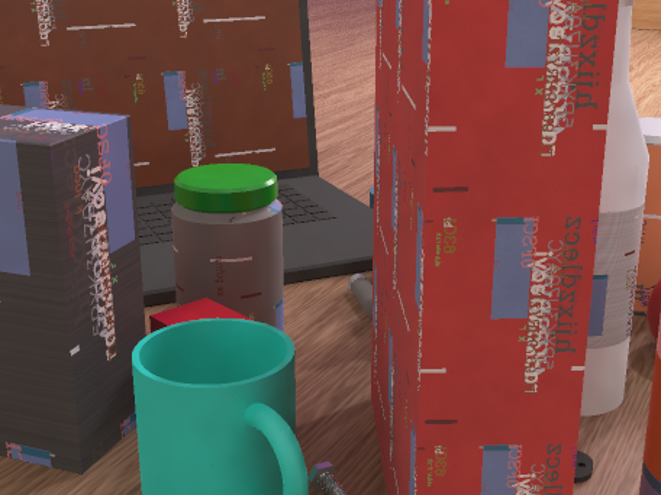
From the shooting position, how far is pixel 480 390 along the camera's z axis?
0.339 metres

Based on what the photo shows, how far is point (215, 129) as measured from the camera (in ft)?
2.979

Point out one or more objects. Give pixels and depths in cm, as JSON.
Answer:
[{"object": "box", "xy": [490, 201], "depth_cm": 31.7}, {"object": "bolt", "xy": [337, 494], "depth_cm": 45.2}]

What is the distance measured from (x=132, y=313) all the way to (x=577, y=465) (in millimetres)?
234

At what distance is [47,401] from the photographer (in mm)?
475

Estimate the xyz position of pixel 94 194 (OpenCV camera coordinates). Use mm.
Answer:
(-110, -25, 464)

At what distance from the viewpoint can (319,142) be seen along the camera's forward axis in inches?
44.69

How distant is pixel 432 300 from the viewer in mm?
328

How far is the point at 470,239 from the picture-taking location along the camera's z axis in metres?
0.321

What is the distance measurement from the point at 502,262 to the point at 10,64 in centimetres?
61.8

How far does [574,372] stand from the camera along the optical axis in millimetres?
339

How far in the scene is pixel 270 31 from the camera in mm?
915

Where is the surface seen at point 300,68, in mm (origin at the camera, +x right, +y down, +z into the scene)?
(-28, -168, 932)
